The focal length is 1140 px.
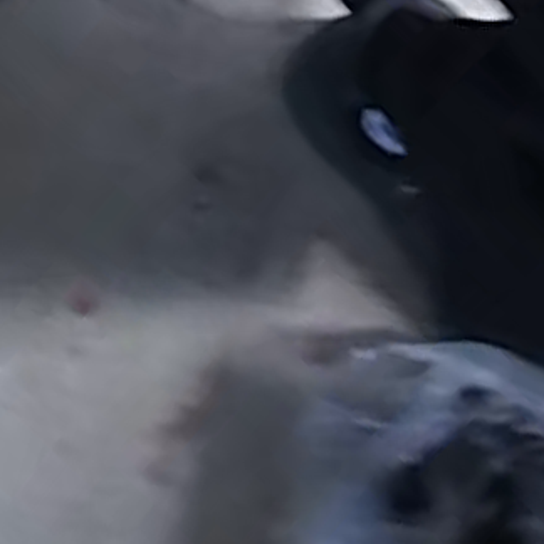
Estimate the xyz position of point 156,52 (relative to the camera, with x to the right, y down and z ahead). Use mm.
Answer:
(-69, -131, 684)

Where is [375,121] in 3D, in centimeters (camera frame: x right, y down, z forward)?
(5.0, -7.3, 56.2)

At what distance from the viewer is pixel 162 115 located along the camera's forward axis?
67.6 centimetres

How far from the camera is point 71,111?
0.678 meters

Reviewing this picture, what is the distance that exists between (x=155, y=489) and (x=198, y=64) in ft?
0.824

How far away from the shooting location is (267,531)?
0.598 metres

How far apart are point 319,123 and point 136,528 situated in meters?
0.240

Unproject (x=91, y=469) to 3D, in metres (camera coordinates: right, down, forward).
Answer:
(-0.101, 0.110, 0.631)

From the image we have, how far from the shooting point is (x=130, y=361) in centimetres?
64.2

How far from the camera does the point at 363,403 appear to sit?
23.93 inches

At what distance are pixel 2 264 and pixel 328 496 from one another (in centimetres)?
23.2

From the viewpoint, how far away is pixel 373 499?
574 mm

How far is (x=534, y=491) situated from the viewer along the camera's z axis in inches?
23.27

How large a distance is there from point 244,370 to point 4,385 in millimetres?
136

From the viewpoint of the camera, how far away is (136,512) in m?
0.625

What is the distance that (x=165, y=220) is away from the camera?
661 millimetres

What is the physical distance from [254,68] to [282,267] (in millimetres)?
123

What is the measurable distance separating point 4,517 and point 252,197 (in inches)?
9.01
